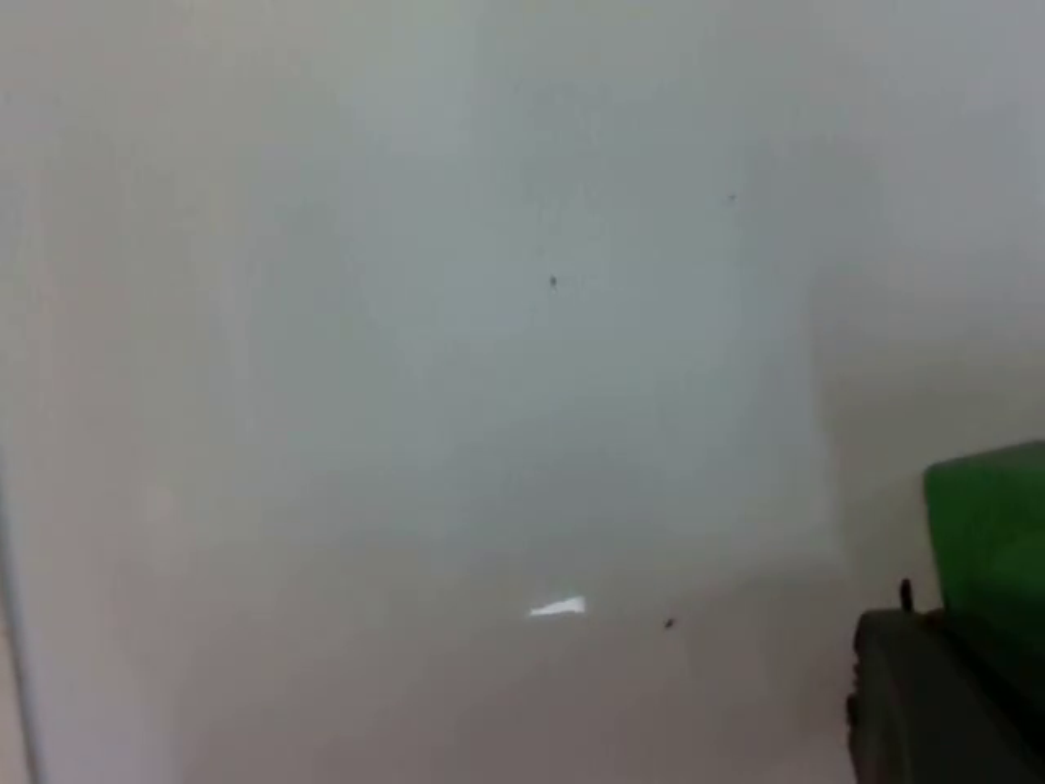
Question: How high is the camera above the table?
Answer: 12 cm

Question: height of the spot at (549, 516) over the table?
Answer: 0 cm

